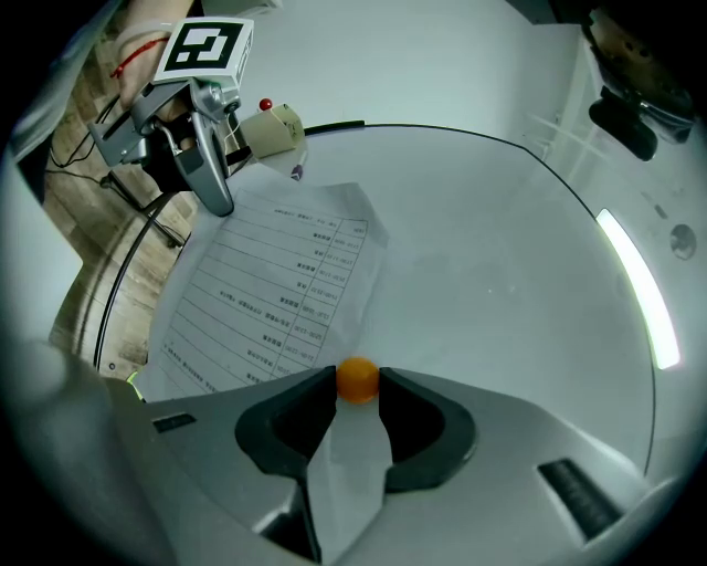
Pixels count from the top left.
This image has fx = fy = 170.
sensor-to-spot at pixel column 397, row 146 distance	10.9 inches
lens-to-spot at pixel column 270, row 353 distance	4.4 inches
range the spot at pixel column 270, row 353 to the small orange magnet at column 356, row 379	2.6 inches
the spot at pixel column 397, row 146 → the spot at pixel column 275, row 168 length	9.7 inches
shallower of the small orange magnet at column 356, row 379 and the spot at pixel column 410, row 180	the small orange magnet at column 356, row 379
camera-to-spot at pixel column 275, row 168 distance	10.8 inches
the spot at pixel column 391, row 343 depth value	4.4 inches
